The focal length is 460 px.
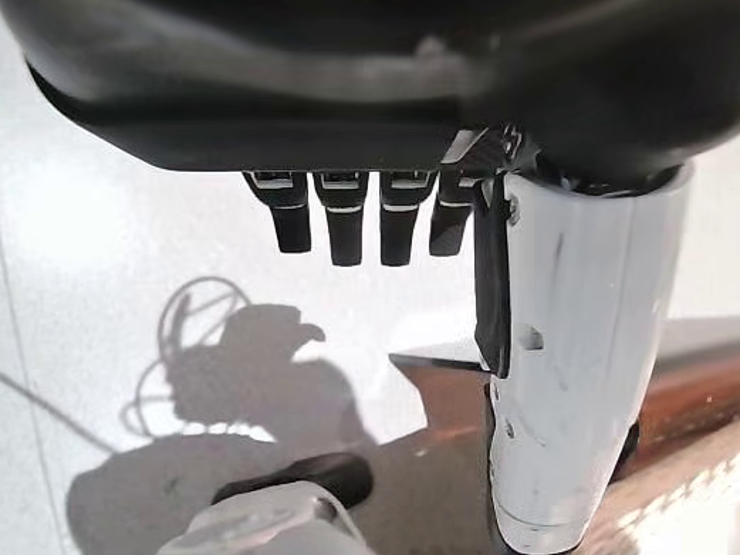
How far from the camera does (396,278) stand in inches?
23.84

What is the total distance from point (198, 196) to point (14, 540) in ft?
1.297

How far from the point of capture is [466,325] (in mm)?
616

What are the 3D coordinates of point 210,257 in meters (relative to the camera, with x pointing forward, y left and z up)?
(0.546, 0.187, 0.023)

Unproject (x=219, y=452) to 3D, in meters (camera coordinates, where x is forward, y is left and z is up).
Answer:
(0.502, 0.165, -0.192)

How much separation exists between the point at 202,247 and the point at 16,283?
18.6cm

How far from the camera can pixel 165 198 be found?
1.795ft

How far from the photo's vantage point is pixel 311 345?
0.555 m

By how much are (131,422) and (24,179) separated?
11.32 inches

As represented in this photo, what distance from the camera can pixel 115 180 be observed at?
536mm

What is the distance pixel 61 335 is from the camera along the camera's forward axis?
0.486m

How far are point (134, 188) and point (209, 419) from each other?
0.278 metres

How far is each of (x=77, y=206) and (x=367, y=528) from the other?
0.490 metres

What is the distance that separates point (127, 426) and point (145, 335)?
0.316 feet

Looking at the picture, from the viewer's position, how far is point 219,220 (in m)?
0.559

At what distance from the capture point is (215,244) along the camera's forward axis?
1.808 feet

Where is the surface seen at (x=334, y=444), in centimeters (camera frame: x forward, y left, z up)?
(53.7, 4.2, -19.7)

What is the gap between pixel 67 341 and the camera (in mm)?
486
